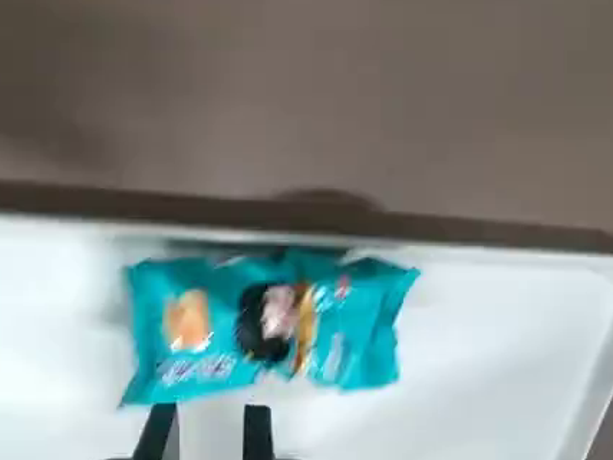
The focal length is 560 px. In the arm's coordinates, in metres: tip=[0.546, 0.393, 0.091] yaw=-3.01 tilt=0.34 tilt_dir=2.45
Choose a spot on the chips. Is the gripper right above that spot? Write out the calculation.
Chips: at (263, 328)
Where the gripper would land: (188, 339)
Error right in the image ≈ 0.028 m
Error up in the image ≈ 0.000 m
Image right, in the arm's axes = (cos(yaw), sin(yaw)) = (cos(-3.01), sin(-3.01)) = (-0.991, -0.131)
Image up, in the arm's axes = (-sin(yaw), cos(yaw)) = (0.131, -0.991)
Move = error right × image right + error up × image up = 0.028 × (-0.991, -0.131) + 0.000 × (0.131, -0.991) = (-0.028, -0.004) m
Target = tip + move = (0.546, 0.393) + (-0.028, -0.004) = (0.518, 0.389) m
Length of the move = √((-0.028)² + (-0.004)²) = 0.028 m
Lined up (within 0.02 m)? 0.028 ≥ 0.02, so no
